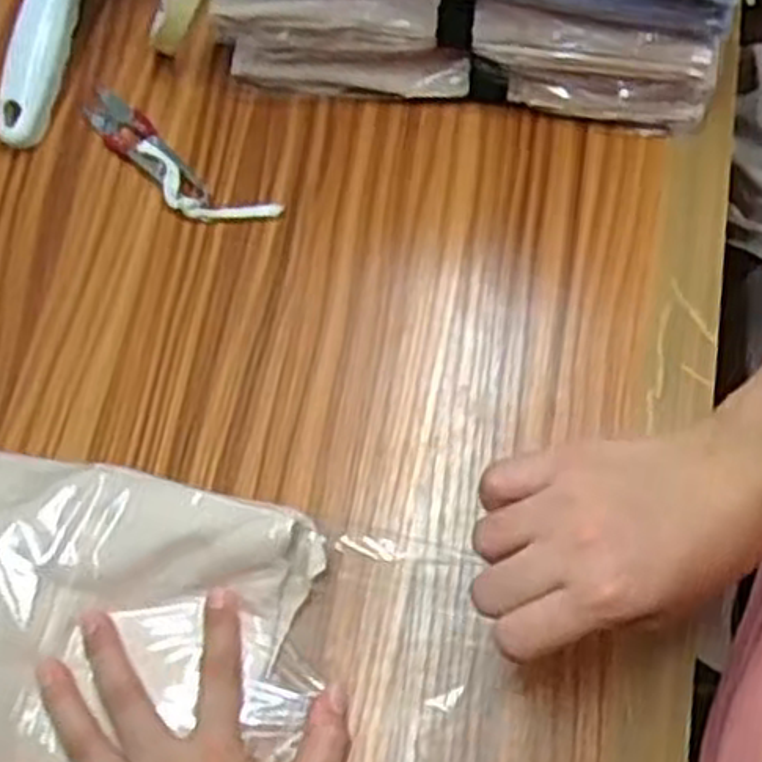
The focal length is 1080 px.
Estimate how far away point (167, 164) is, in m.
0.568
